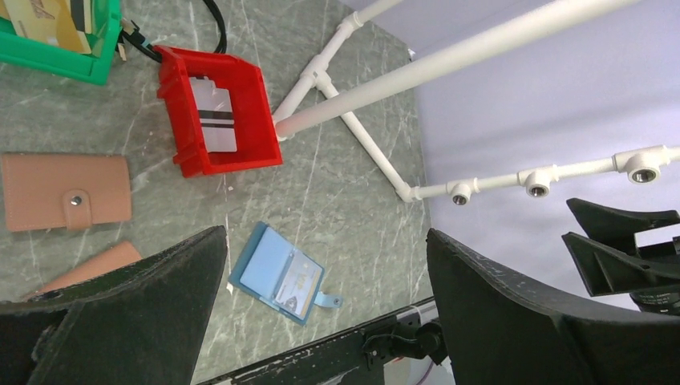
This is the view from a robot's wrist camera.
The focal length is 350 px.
Prompt: Locate the orange-gold card located at column 41, row 19 first; is the thin credit card located at column 293, row 298 on its left or right side in the image?
Response: right

Prompt: The green bin located at column 26, row 52 is the target. Which way does the thin credit card located at column 293, row 298 have to move in the image to reach it, right or left?
Response: left

Prompt: hey, quick one: if someone slid the orange-gold card located at column 41, row 19 over to the thin credit card located at column 293, row 298, would it be getting closer to the camera or farther from it?
Response: farther

Prompt: To end up at the green bin located at column 26, row 52, does the thin credit card located at column 293, row 298 have to move farther from the camera or closer to it?
Response: closer

Prompt: If the robot picked up the orange-gold card located at column 41, row 19, which way would it have to carry it in the image to reach the thin credit card located at column 293, row 298, down or up?
Response: down

Prompt: Which way, up or down in the image, would the thin credit card located at column 293, row 298 have to slide to end up at the green bin located at column 26, row 52?
Response: up

